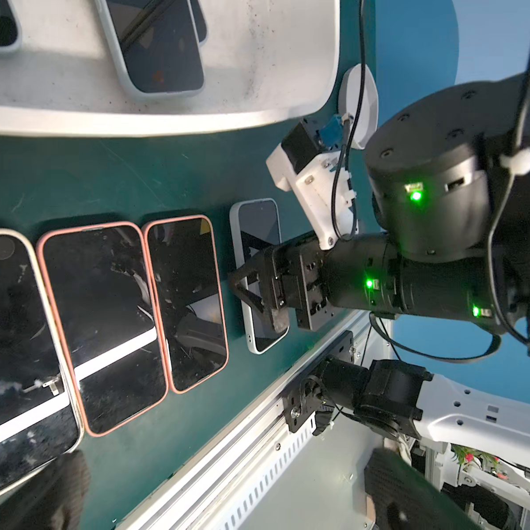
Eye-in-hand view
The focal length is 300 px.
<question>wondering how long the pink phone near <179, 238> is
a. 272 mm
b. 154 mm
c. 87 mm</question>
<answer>b. 154 mm</answer>
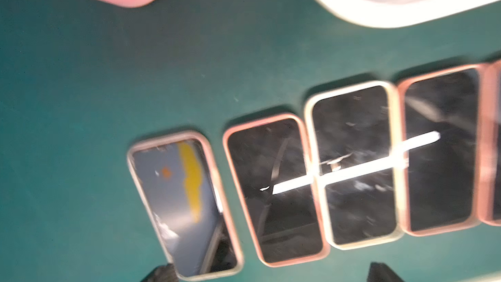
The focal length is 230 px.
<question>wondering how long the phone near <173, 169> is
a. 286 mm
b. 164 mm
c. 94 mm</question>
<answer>b. 164 mm</answer>
